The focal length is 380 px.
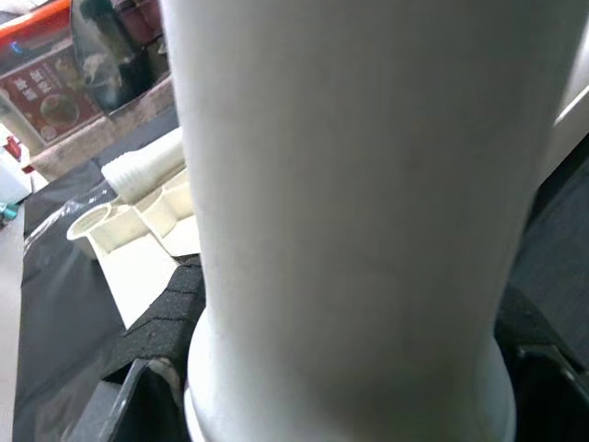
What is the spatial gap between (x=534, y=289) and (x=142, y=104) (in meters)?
1.119

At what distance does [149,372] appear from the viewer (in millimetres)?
62

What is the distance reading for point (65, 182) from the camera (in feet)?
2.238

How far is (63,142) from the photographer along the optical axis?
100.6 centimetres

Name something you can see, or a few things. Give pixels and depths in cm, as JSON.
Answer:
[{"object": "leg", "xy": [368, 212], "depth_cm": 5.4}]

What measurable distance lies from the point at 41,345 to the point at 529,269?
374 mm

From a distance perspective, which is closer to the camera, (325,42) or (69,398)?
(325,42)

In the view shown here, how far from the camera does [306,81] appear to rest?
0.051 m

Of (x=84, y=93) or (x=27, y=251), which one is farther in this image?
(x=84, y=93)

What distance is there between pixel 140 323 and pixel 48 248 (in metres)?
0.496

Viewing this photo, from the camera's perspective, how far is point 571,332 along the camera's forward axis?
16.2 cm

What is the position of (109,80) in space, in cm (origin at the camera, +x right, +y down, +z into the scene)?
(-51.8, -38.2, 102.9)

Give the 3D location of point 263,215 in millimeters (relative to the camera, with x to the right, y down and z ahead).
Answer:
(-5, -1, 59)

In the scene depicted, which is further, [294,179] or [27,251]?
[27,251]

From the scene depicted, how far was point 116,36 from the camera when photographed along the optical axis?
104.4cm

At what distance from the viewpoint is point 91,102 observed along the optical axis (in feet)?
3.403

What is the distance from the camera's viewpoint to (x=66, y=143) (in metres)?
0.999

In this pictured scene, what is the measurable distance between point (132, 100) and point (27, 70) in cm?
24.7
